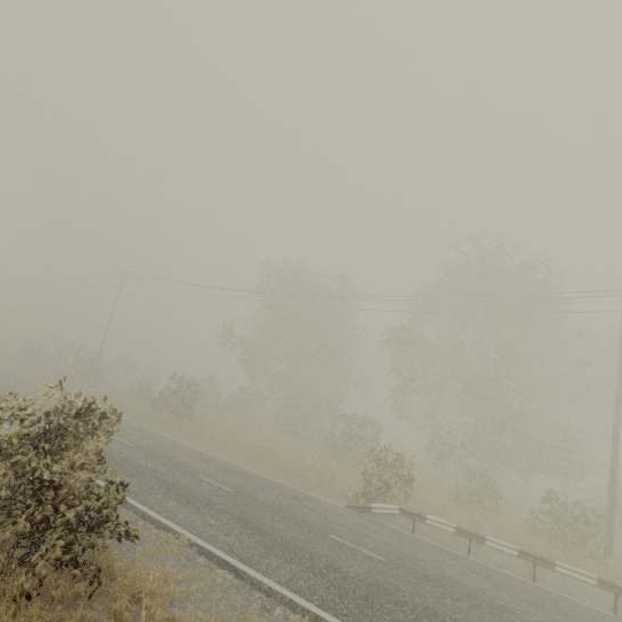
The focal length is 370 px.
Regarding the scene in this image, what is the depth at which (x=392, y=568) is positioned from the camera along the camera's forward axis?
10.1 meters

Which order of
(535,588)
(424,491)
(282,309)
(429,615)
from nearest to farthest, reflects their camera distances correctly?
1. (429,615)
2. (535,588)
3. (424,491)
4. (282,309)

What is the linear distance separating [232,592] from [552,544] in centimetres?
1489

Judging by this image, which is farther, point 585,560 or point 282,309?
point 282,309

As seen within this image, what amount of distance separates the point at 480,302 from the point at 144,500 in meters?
23.4

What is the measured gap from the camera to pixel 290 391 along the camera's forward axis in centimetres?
3020

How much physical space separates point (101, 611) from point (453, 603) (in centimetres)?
795

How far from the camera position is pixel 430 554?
11837 mm

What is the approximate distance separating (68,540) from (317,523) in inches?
328

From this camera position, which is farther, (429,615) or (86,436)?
(429,615)

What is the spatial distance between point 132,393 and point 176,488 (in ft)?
78.1

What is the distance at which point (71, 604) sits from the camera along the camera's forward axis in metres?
6.29

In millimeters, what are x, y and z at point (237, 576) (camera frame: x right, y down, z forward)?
(-1729, 6215, 8292)

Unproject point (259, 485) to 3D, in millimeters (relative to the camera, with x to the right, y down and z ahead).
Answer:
(-2164, 7262, 14843)

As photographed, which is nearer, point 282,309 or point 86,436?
point 86,436

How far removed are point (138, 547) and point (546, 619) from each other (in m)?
10.3

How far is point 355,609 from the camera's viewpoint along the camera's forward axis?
25.8 ft

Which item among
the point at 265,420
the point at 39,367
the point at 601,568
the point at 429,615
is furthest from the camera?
the point at 39,367

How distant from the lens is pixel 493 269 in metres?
27.6

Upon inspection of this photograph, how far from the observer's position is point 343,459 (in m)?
25.5
